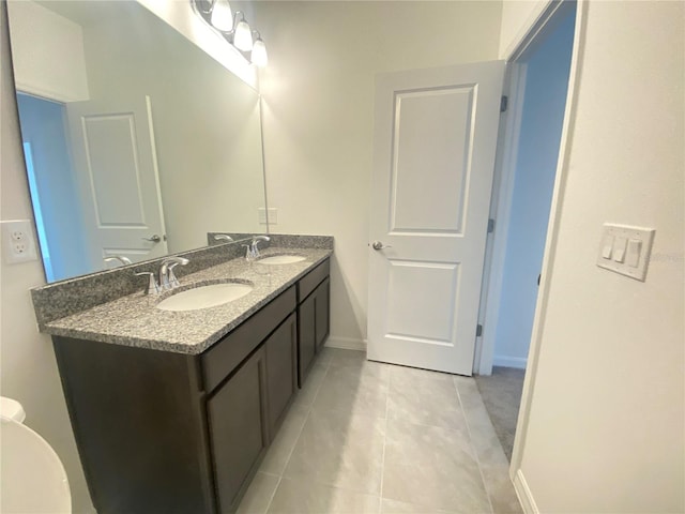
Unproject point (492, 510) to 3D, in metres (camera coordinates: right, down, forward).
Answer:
(0.59, 0.99, 1.09)

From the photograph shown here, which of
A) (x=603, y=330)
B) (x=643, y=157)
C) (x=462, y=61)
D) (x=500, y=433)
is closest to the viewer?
(x=643, y=157)

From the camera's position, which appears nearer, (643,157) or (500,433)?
(643,157)

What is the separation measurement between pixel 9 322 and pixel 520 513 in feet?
6.03

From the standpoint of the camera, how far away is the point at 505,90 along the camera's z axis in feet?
5.35

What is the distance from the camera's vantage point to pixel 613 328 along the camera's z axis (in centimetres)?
70

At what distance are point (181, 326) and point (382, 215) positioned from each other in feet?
4.55

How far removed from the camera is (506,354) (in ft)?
6.79

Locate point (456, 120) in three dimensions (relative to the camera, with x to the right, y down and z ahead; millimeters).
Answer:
(682, -817, 1665)

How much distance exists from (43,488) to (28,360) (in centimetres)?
44

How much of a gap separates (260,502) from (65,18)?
187 centimetres

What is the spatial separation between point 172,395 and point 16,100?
950 millimetres

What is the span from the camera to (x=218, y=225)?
1791 millimetres

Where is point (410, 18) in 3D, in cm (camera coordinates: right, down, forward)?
(43, -151, 177)

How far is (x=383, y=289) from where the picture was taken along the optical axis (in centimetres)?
201

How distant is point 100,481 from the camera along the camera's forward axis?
0.97 meters

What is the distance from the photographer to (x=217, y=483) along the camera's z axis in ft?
2.91

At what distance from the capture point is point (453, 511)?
42.8 inches

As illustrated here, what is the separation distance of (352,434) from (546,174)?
1.94 meters

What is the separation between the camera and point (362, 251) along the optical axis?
2121 mm

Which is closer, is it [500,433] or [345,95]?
[500,433]

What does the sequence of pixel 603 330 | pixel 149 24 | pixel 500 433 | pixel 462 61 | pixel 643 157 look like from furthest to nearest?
1. pixel 462 61
2. pixel 500 433
3. pixel 149 24
4. pixel 603 330
5. pixel 643 157

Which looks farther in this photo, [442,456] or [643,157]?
[442,456]
